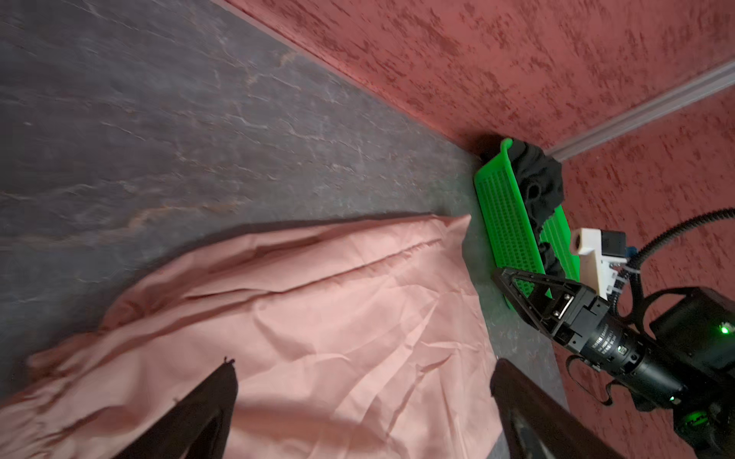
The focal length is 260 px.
From the camera, how far is pixel (371, 101)? -> 461 mm.
How far is pixel (235, 186) from where the picture was taken? -> 268 mm.
Would pixel (97, 394) be farther from the viewpoint than pixel (456, 96)? Answer yes or no. -> No.
Pixel (126, 356) is less than 400 mm from camera, true? Answer yes or no. -> Yes.
Compute the depth of pixel (427, 201) in camera coordinates. -> 478 mm.
distance camera pixel (557, 168) -> 666 mm.
How far is pixel (126, 356) from pixel (235, 186)? -> 157 mm.
